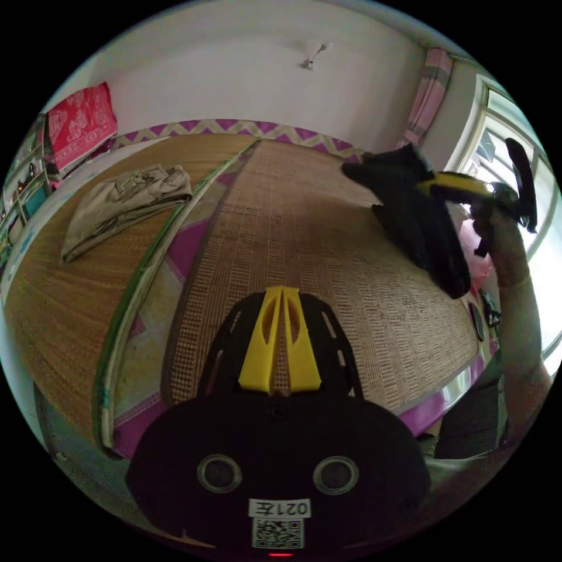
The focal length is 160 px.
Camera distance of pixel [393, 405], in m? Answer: 0.268 metres
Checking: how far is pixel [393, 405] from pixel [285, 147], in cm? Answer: 206.9 centimetres
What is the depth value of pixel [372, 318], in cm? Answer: 38.7 centimetres
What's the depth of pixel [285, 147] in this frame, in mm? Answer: 1360 millimetres
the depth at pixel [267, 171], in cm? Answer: 79.3 centimetres
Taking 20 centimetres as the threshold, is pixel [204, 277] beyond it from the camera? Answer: yes
